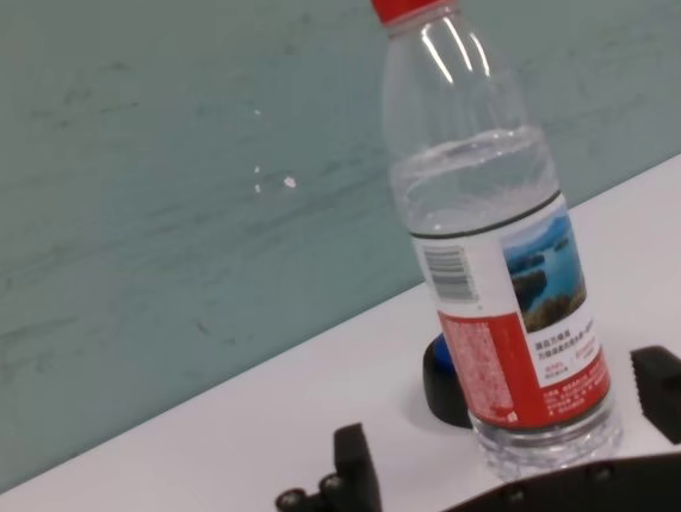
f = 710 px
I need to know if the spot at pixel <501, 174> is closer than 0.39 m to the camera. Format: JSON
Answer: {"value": true}
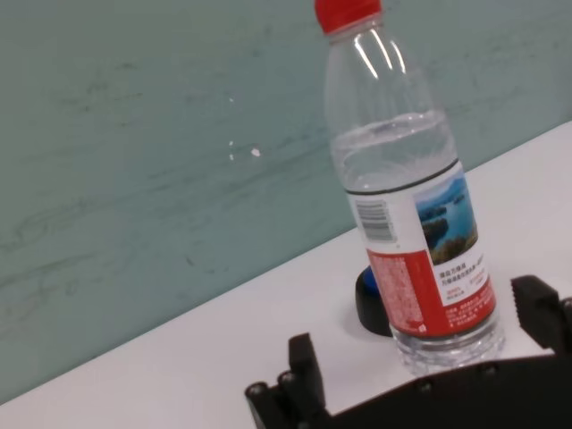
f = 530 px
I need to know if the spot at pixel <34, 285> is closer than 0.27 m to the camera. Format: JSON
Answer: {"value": false}
